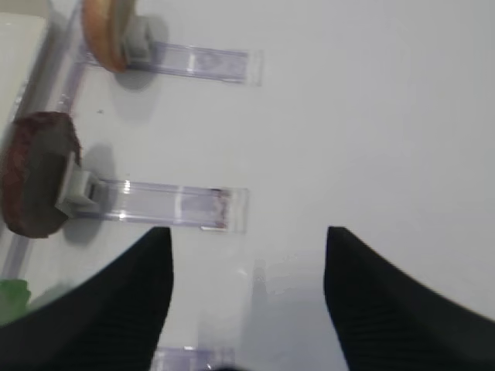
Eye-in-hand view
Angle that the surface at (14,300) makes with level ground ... 90°
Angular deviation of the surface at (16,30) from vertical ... 88°
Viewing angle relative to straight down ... 19°
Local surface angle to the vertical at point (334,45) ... 90°
